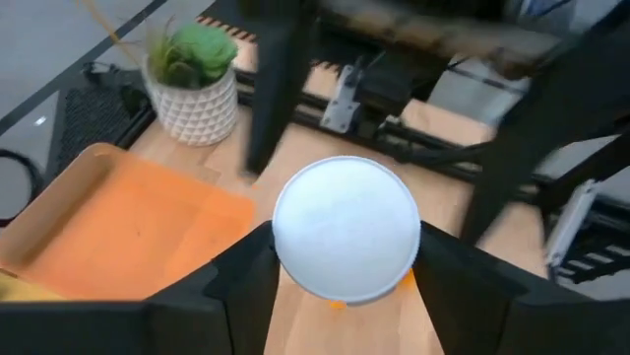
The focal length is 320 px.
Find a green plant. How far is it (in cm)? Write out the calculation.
Position in the image: (193, 53)
Opposite edges: (149, 54), (234, 57)
Apparent size = sqrt((234 - 149)^2 + (57 - 54)^2) = 85 px
Actual size: about 11.4 cm
Distance = focal length * actual size / apparent size = 320 * 11.4 / 85 = 42.9 cm
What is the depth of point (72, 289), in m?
0.397
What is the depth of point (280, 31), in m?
0.117
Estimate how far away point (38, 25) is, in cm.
182.4
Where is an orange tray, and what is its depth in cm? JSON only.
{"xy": [128, 223], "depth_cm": 45.5}
